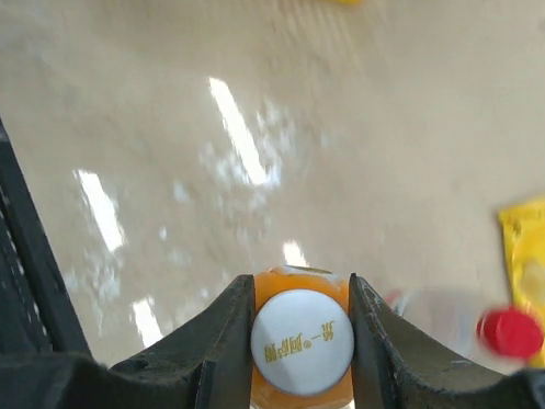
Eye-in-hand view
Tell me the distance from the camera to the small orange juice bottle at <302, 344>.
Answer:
Approx. 0.128 metres.
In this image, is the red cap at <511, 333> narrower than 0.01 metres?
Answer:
No.
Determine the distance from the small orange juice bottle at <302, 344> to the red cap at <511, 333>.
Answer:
Approx. 0.164 metres.
